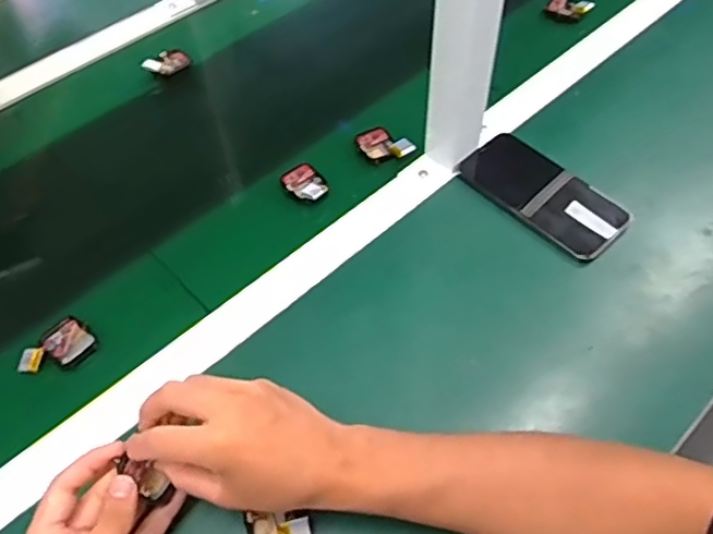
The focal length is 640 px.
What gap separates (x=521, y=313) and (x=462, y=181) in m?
0.153

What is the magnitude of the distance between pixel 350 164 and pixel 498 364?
25.4cm

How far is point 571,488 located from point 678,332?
21.8cm

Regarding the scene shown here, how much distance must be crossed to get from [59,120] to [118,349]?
412mm

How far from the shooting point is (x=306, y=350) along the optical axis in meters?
0.515

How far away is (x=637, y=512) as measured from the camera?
0.370 meters

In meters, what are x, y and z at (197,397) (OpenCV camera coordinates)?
(-0.097, 0.080, 0.390)

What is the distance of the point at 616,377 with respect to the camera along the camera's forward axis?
20.03 inches

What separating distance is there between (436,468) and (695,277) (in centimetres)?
30.9

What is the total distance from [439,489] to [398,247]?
22.5 cm

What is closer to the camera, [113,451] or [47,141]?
[113,451]

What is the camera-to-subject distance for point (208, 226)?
0.608m

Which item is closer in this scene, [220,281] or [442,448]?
[442,448]

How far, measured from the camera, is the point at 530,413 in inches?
19.08

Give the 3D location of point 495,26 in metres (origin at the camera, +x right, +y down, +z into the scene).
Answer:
(0.115, -0.199, 0.527)

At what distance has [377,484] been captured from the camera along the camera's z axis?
0.390m

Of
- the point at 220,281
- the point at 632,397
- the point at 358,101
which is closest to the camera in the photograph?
the point at 632,397

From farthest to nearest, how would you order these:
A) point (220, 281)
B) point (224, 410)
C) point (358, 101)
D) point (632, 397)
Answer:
point (358, 101) → point (220, 281) → point (632, 397) → point (224, 410)

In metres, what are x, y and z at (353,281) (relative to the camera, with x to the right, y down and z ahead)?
(-0.002, 0.012, 0.540)

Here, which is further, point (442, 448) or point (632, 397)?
point (632, 397)

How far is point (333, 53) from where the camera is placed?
3.332 ft

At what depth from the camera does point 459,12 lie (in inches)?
20.13

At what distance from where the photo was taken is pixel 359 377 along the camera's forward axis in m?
0.505
